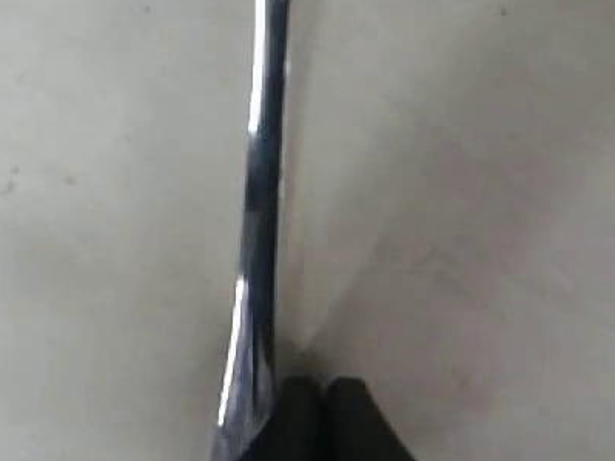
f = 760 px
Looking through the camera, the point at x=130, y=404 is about 0.125 m away.
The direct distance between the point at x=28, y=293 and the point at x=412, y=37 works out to 0.070 m.
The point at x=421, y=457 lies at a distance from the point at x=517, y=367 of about 0.022 m.
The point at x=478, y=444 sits 0.125 m from the camera.
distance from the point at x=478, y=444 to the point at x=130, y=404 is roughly 0.058 m
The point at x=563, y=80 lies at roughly 0.108 m from the camera.
